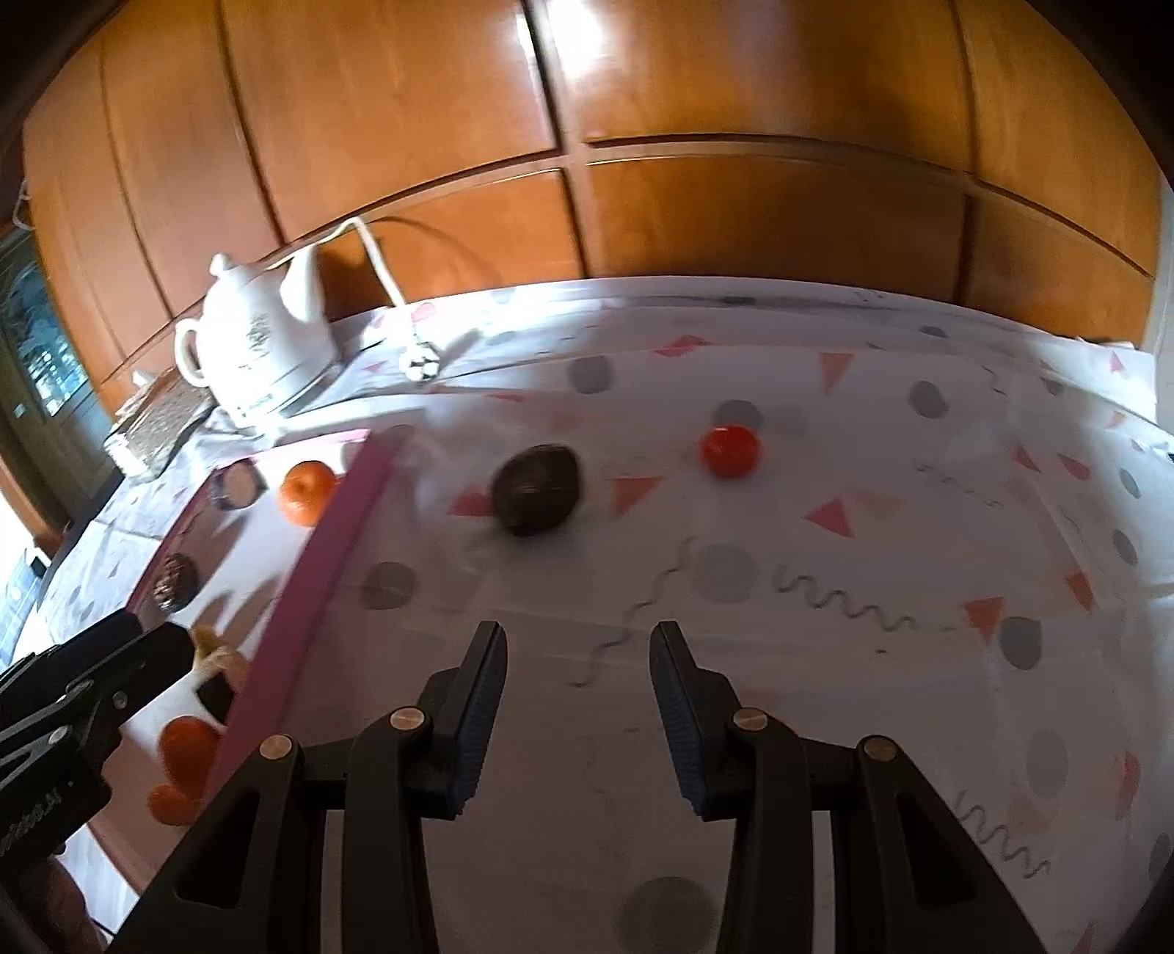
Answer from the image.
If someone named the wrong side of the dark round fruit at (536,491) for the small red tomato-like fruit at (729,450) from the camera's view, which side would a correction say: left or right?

right

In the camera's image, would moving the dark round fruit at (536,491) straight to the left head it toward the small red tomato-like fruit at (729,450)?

no

